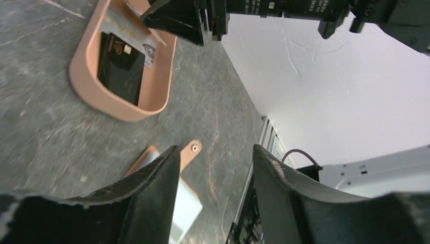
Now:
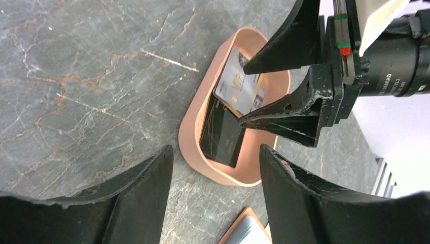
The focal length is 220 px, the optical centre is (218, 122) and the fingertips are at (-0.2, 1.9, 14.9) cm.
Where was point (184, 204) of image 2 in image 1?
[81, 141]
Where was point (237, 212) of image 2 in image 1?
[141, 150]
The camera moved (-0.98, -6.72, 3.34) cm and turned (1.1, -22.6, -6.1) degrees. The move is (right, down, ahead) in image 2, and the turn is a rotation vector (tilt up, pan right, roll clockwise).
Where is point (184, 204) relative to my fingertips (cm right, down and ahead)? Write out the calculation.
Same point in image 1: (81, 141)
Lens distortion: small
With the camera's turn undone = (81, 141) rotated by (-1.1, 22.6, 6.1) degrees = (180, 134)
Parallax in y = 134 − 204 = -70 px
Pixels from centre = 134 − 122 = 12 px
Depth = (focal length × move down − pixels from centre × move ahead) ÷ parallax = (220 × (-6.72) − 12 × 3.34) ÷ (-70) = (-1478.4 − 40.08) ÷ (-70) = -1518.48 ÷ (-70) = 21.7 cm
Right of the camera = (x − centre x) × depth ÷ focal length = (184 − 218) × 21.7 ÷ 220 = -3.4 cm
Down from the camera = (y − centre y) × depth ÷ focal length = (204 − 122) × 21.7 ÷ 220 = 8.1 cm
Offset = (right, down, depth) − fingertips = (-3.4, 8.1, 21.7) − (-0.2, 1.9, 14.9) = (-3.2, 6.2, 6.8) cm
Would closing now pinch that exact spot? no
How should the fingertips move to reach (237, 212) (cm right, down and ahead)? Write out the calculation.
Same point in image 1: (141, 150)
Lens distortion: small
With the camera's turn undone = (141, 150) rotated by (-1.1, 22.6, 6.1) degrees = (228, 149)
Parallax in y = 149 − 212 = -63 px
Pixels from centre = 149 − 122 = 27 px
Depth = (focal length × move down − pixels from centre × move ahead) ÷ parallax = (220 × (-6.72) − 27 × 3.34) ÷ (-63) = (-1478.4 − 90.18) ÷ (-63) = -1568.58 ÷ (-63) = 24.9 cm
Right of the camera = (x − centre x) × depth ÷ focal length = (237 − 218) × 24.9 ÷ 220 = 2.2 cm
Down from the camera = (y − centre y) × depth ÷ focal length = (212 − 122) × 24.9 ÷ 220 = 10.2 cm
Offset = (right, down, depth) − fingertips = (2.2, 10.2, 24.9) − (-0.2, 1.9, 14.9) = (2.4, 8.3, 10.0) cm
Would closing now pinch that exact spot? no
